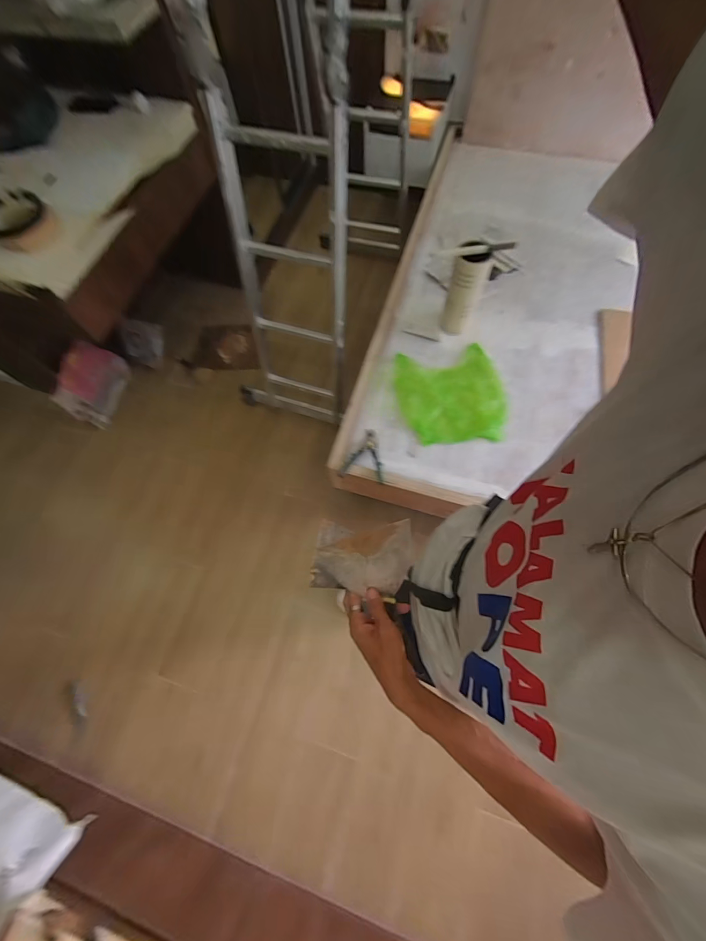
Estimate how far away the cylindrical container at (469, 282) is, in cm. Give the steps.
Edges: (478, 240), (454, 335)
Physical size parallel to the image plane ≈ 34.8 cm
Apparent size = sqrt((478 - 454)^2 + (335 - 240)^2) = 98 px
Focal length ≈ 350 px
Distance from the camera = focal length * physical size / apparent size = 350 * 34.8 / 98 = 124.3 cm
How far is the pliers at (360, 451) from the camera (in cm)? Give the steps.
Edges: (374, 431), (340, 476)
Physical size parallel to the image plane ≈ 18.5 cm
Apparent size = sqrt((374 - 340)^2 + (476 - 431)^2) = 56 px
Distance from the camera = focal length * physical size / apparent size = 350 * 18.5 / 56 = 115.6 cm
